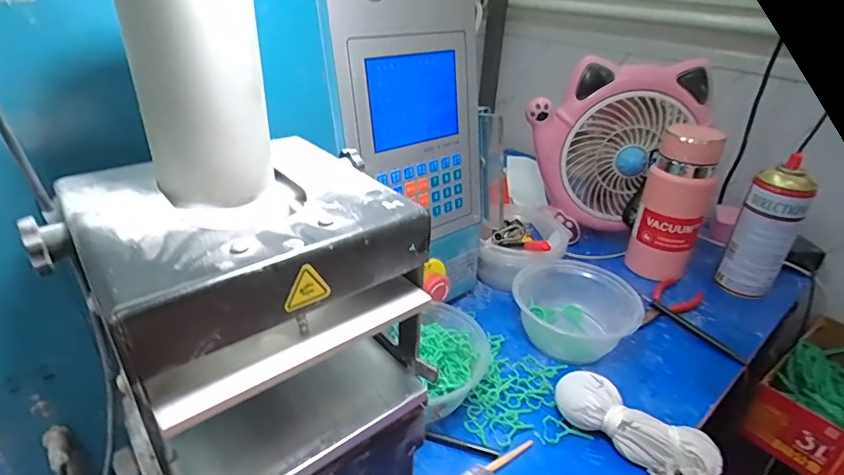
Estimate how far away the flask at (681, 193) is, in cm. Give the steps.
Edges: (697, 124), (655, 280)
Physical size: about 21.5 cm
Apparent size = sqrt((697 - 655)^2 + (280 - 124)^2) = 162 px
Focal length: about 470 px
Depth = focal length * physical size / apparent size = 470 * 21.5 / 162 = 62.4 cm
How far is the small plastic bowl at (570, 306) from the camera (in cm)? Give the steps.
Edges: (520, 312), (645, 312)
Physical size: about 14.1 cm
Apparent size = 645 - 520 = 125 px
Depth = focal length * physical size / apparent size = 470 * 14.1 / 125 = 53.0 cm
